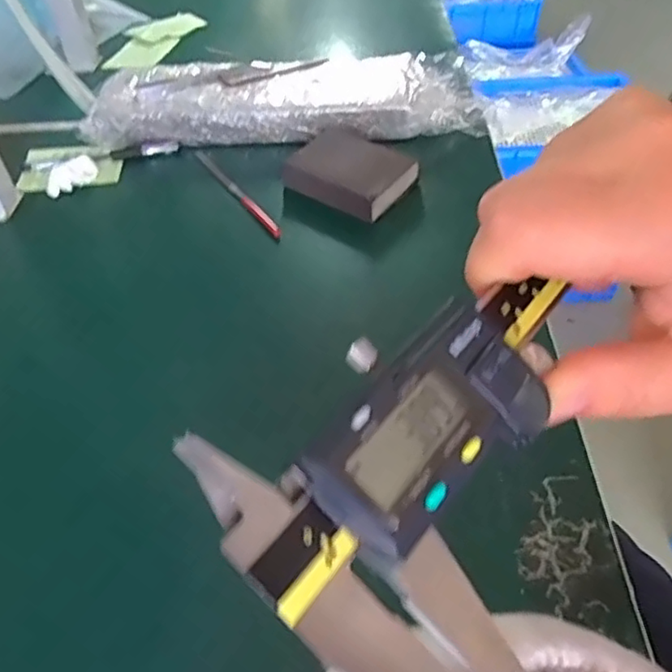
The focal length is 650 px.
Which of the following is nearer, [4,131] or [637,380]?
[637,380]

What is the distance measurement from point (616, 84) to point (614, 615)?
130.5cm

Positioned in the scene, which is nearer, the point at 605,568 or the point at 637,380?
the point at 637,380

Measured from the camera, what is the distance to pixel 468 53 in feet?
5.042

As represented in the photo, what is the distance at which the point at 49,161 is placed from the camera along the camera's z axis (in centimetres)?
60.1

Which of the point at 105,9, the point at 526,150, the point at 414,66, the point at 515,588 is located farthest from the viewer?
the point at 526,150

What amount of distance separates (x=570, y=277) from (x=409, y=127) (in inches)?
18.27

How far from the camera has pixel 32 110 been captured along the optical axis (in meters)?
0.729

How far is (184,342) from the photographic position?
1.950 feet

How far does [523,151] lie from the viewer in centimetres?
119.7

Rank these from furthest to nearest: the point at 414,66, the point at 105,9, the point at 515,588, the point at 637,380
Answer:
the point at 105,9
the point at 414,66
the point at 515,588
the point at 637,380

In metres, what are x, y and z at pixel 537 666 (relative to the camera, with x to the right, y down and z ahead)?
(0.044, 0.072, 0.140)

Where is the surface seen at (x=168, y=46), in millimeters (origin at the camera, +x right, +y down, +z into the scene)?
(-207, -357, 797)

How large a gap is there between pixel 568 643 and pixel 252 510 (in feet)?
0.261

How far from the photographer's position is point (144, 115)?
0.592 meters

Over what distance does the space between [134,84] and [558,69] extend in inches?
49.43

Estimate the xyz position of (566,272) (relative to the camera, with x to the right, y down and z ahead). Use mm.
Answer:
(57, -16, 160)

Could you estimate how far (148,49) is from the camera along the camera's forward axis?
78.7 cm

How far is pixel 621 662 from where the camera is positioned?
142 millimetres

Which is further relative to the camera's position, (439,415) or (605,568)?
(605,568)

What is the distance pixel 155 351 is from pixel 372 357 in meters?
0.494

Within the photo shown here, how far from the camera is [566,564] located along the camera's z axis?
12.85 inches

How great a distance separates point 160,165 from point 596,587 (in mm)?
502
